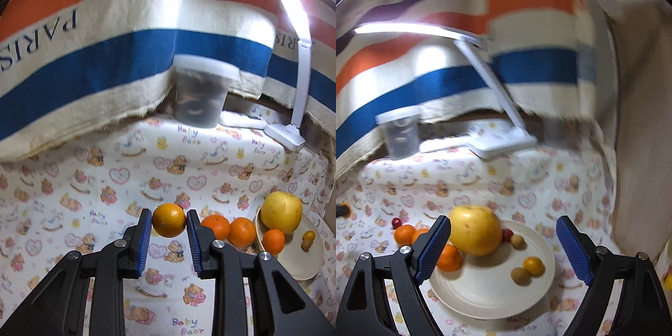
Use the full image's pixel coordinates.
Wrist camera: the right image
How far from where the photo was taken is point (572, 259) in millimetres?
75

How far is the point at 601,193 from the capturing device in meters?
0.306

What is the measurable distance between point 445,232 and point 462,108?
296mm

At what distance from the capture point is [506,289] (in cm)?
17.6

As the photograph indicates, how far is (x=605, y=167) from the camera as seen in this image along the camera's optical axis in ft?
0.983

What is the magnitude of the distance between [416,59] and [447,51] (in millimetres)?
75

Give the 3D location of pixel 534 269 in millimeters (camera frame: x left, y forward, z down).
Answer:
(-43, 191, 145)

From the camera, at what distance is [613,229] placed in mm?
271

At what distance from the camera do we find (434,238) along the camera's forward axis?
3.17 inches

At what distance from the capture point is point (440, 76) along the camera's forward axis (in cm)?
25.9

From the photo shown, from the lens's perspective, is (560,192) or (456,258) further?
(560,192)

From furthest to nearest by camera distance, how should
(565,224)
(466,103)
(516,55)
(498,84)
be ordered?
1. (466,103)
2. (498,84)
3. (516,55)
4. (565,224)

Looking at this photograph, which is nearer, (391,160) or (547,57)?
(547,57)

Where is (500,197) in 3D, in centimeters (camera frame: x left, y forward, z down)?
(0.7, 30.9, 5.7)

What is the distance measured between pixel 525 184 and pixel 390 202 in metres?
0.319

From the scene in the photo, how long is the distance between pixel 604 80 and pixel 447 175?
1.288 feet

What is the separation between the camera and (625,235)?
9.13 inches
